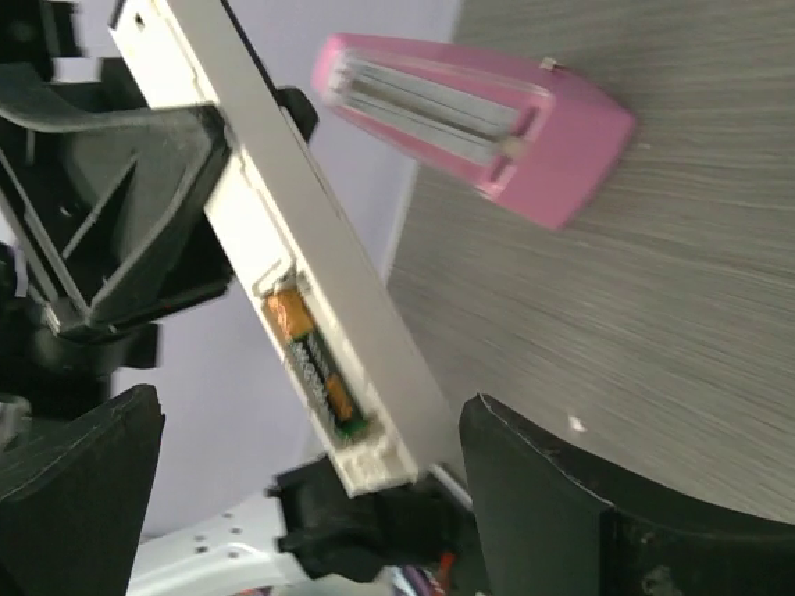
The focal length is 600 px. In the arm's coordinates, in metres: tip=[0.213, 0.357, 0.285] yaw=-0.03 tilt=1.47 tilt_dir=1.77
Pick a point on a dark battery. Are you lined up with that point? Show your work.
Dark battery: at (287, 313)
Going straight down, the gripper lands at: (334, 406)
Offset right in the image ≈ 0.002 m
Offset up in the image ≈ 0.022 m
Image right, in the arm's axes = (cos(yaw), sin(yaw)) = (cos(-0.03), sin(-0.03)) = (1.000, -0.030)
Image up, in the arm's axes = (-sin(yaw), cos(yaw)) = (0.030, 1.000)
Move = offset right · image right + offset up · image up = 0.002 · (1.000, -0.030) + 0.022 · (0.030, 1.000) = (0.003, 0.022) m
New position = tip + move = (0.213, 0.357) + (0.003, 0.022) = (0.216, 0.379) m
Length of the move = √(0.003² + 0.022²) = 0.022 m
Lined up (within 0.02 m)? 0.022 ≥ 0.02, so no
